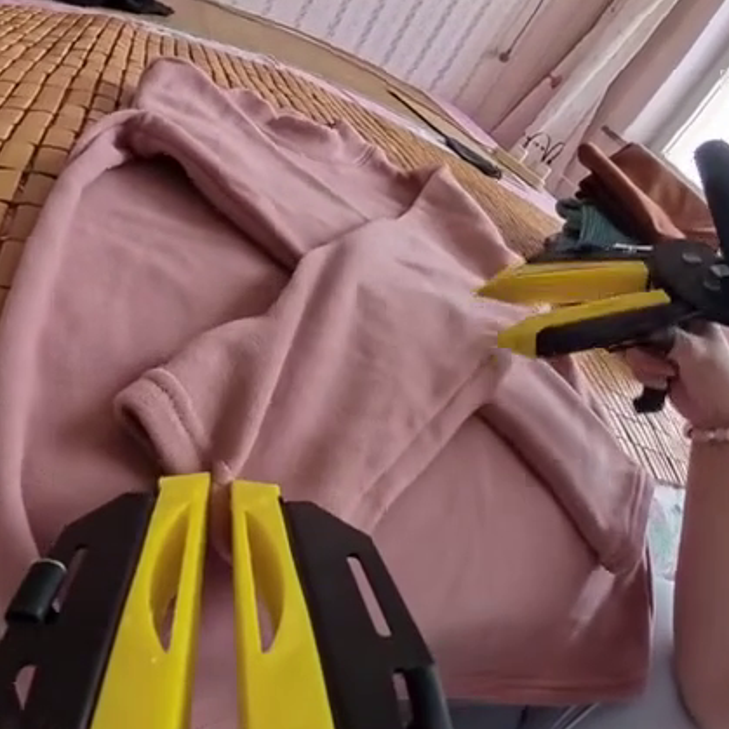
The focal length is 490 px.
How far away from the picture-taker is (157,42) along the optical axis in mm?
724

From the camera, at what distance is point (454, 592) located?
0.816ft

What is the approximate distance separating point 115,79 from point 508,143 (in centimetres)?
224.8

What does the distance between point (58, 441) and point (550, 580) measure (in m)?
0.303

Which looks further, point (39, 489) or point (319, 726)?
point (39, 489)

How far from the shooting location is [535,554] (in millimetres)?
299

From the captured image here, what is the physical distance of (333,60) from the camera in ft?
4.869

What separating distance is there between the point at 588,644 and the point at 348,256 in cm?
32.4

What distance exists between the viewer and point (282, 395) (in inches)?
8.72

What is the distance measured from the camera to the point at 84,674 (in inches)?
2.13

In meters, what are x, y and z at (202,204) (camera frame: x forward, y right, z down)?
(0.320, -0.104, -0.113)

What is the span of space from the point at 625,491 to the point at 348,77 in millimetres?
1302

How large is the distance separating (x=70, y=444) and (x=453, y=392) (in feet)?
0.701

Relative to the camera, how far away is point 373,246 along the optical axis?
372 millimetres

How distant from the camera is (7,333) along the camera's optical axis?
159mm

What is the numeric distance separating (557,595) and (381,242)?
0.283 meters

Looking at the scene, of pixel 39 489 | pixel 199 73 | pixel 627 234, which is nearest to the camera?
pixel 39 489

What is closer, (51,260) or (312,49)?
(51,260)

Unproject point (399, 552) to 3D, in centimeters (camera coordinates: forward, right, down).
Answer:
(23.3, 2.0, 9.1)

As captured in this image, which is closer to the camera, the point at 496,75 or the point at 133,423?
the point at 133,423

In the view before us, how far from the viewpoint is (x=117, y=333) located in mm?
207

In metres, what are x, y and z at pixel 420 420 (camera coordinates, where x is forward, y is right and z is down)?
(0.268, 0.030, 0.029)

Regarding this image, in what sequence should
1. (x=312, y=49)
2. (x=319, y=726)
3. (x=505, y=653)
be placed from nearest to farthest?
(x=319, y=726) → (x=505, y=653) → (x=312, y=49)
